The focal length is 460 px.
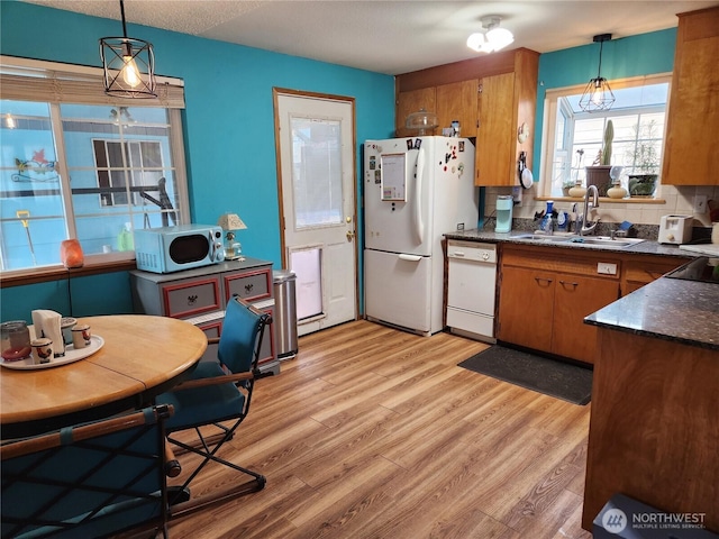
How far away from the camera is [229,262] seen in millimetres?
3275

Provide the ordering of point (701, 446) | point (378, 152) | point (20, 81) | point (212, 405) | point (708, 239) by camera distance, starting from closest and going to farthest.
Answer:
1. point (701, 446)
2. point (212, 405)
3. point (20, 81)
4. point (708, 239)
5. point (378, 152)

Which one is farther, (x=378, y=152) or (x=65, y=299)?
(x=378, y=152)

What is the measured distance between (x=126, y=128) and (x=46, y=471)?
2515 millimetres

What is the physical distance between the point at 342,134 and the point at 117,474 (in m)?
3.46

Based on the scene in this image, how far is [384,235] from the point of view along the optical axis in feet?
14.0

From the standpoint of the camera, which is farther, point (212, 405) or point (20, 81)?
point (20, 81)

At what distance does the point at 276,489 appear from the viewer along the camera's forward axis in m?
2.12

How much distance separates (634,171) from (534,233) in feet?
2.84

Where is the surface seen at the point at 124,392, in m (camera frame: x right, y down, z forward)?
(-0.76, 0.40, 1.48)

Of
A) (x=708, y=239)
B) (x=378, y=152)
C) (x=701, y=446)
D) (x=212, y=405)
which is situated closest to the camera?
(x=701, y=446)

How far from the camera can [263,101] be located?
3.61 metres

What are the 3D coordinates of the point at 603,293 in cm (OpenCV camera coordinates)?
(168, 17, 316)

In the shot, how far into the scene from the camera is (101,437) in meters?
1.18

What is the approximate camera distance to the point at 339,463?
91.2 inches

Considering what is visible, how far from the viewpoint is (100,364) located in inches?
66.3

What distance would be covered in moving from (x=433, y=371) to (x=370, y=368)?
0.47 metres

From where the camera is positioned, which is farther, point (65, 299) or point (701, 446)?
point (65, 299)

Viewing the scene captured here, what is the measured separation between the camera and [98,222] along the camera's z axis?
9.89 feet

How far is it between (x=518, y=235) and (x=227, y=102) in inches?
100

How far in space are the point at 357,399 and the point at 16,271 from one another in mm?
2164

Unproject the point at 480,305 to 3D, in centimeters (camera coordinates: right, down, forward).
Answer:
(102, 31, 389)

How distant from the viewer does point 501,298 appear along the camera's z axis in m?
3.73
